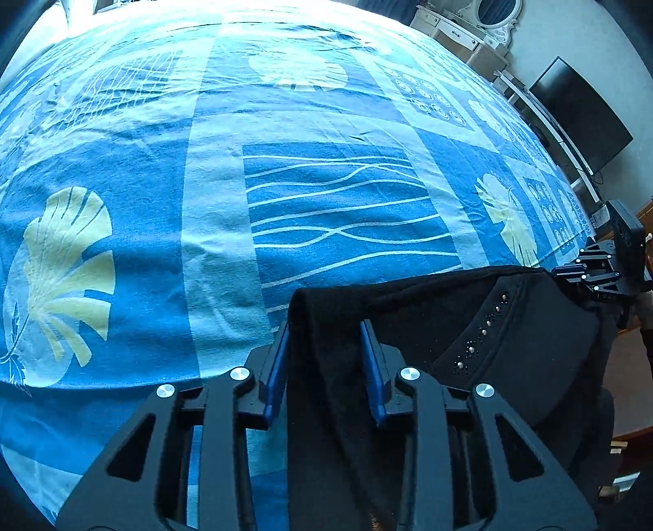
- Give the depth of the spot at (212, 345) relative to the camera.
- About 4.2 inches
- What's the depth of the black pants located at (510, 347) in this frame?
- About 5.7 inches
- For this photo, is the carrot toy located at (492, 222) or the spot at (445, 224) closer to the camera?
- I don't see the carrot toy anywhere in the frame.
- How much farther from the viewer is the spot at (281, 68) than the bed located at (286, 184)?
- About 2.7 inches
